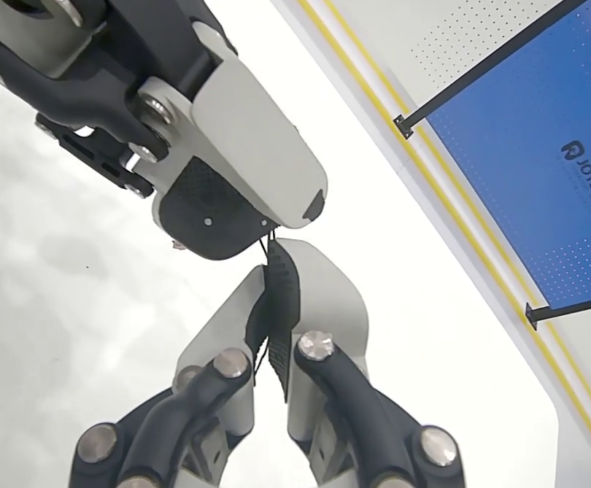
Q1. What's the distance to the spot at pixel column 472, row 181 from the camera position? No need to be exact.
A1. 1.9 m.

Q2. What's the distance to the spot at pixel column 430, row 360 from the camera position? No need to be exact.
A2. 0.4 m.

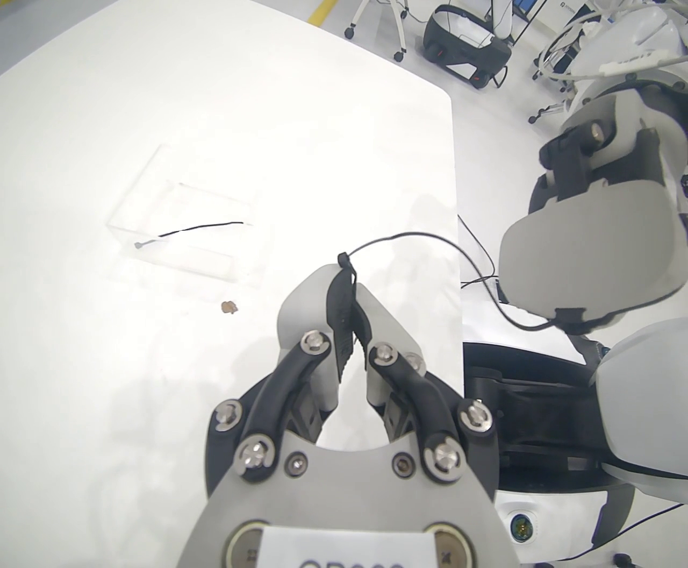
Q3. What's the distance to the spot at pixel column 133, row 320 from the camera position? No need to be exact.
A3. 0.2 m.

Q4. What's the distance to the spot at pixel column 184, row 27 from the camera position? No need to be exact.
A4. 0.3 m.

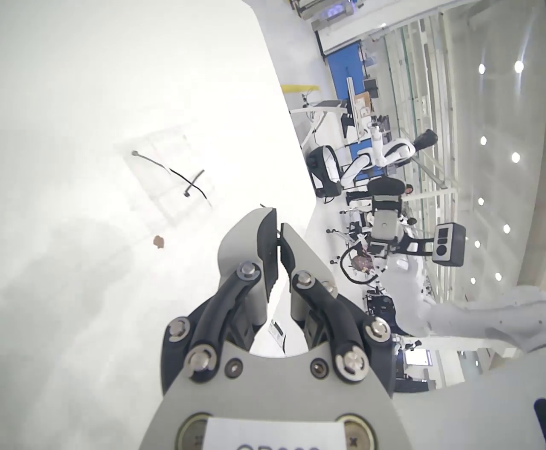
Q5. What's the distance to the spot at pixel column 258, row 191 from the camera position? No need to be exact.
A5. 0.4 m.

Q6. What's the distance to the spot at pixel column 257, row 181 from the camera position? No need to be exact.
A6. 0.4 m.

